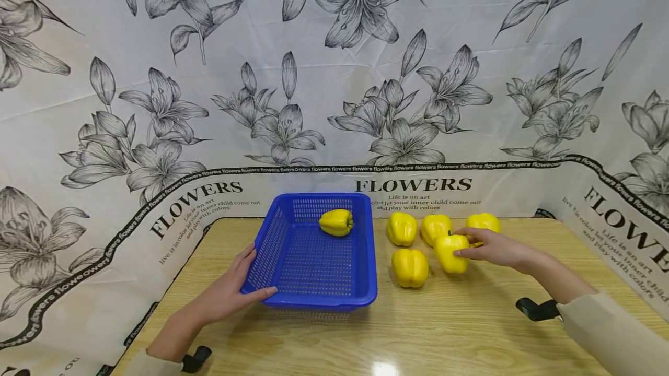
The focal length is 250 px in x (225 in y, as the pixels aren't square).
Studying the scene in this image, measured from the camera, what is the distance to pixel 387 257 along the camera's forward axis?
615 mm

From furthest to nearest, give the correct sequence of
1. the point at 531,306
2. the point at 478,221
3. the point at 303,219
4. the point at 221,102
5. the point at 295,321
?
the point at 303,219, the point at 478,221, the point at 221,102, the point at 295,321, the point at 531,306

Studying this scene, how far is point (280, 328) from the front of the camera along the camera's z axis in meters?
0.500

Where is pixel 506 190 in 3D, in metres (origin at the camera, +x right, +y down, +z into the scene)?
(0.478, 0.009, 0.660)

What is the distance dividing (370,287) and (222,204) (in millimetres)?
528

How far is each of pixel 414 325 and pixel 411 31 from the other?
61.3 centimetres

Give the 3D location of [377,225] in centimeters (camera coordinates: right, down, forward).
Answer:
(15.3, 12.0, 73.0)

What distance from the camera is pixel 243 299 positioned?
1.423 ft

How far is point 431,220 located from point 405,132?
255 mm

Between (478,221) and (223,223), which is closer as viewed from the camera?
(478,221)

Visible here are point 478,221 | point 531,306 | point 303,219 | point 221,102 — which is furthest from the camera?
point 303,219

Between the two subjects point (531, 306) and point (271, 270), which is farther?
point (271, 270)

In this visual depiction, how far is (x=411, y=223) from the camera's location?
64.7 cm

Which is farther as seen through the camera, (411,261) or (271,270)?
(271,270)

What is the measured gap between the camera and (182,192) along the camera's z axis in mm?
672

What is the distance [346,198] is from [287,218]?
0.181 m

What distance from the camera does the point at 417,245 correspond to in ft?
2.154

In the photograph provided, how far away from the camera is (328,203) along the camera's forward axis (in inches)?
28.86

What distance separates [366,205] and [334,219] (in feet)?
0.309

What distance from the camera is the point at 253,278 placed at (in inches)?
20.48

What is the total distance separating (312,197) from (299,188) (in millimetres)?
48

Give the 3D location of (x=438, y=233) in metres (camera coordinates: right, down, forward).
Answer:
(0.277, 0.124, 0.613)

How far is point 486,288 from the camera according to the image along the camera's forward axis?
0.537 m
